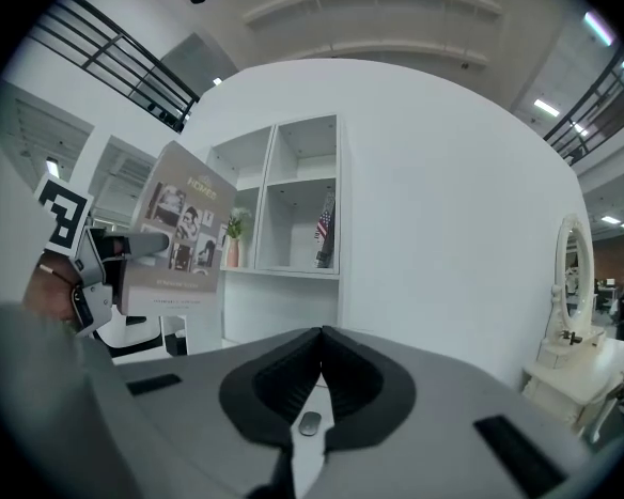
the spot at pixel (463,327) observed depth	46.9cm
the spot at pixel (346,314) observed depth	52.7cm
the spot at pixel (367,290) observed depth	63.0cm
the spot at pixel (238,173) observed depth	92.6cm
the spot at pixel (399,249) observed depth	60.6cm
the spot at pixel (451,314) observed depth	49.7cm
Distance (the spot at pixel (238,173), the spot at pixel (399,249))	100.2cm
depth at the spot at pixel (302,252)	72.7cm
